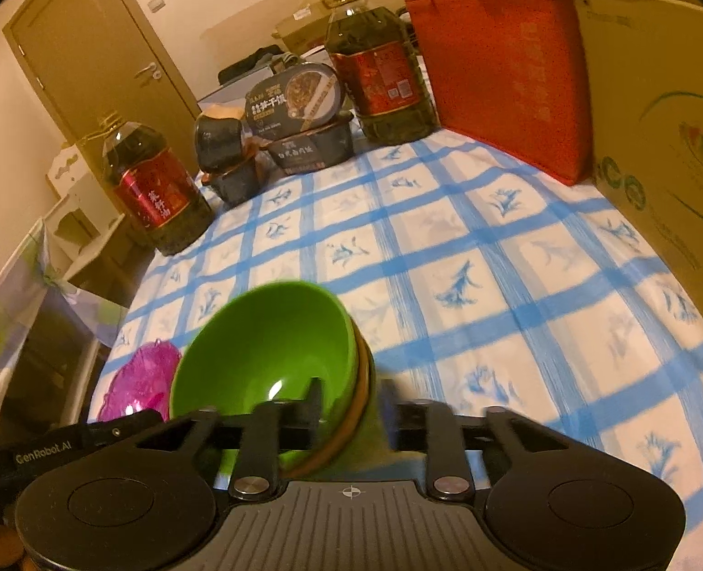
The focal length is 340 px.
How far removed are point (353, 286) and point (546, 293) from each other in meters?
0.216

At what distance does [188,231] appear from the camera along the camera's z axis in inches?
25.82

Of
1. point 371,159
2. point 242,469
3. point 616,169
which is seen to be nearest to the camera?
point 242,469

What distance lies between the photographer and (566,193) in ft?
1.232

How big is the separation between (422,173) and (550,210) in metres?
0.216

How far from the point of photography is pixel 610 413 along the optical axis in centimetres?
19.9

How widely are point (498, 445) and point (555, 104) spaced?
43.0 centimetres

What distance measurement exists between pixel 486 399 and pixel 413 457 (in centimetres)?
7.6

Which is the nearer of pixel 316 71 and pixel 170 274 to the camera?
pixel 316 71

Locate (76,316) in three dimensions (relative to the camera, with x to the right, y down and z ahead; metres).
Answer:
(-0.859, 0.083, 0.812)

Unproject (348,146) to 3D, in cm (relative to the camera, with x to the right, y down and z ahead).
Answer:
(-0.5, -27.2, 63.2)

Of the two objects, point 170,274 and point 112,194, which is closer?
point 170,274

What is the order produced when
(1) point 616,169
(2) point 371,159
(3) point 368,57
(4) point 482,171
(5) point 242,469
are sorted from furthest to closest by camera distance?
(2) point 371,159 > (3) point 368,57 > (4) point 482,171 > (1) point 616,169 > (5) point 242,469

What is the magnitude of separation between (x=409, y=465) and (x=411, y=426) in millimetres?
184

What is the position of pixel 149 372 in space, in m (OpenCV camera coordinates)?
(-0.275, 0.115, 0.397)

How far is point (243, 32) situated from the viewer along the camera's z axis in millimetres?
1336

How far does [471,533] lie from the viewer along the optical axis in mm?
42

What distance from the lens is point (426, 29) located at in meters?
0.443

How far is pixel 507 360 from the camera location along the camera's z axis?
10.64 inches

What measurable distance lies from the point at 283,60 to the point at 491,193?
1.041 metres

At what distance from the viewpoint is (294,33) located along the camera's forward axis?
1216mm

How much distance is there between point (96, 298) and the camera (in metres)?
0.841

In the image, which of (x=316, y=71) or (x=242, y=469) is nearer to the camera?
(x=242, y=469)
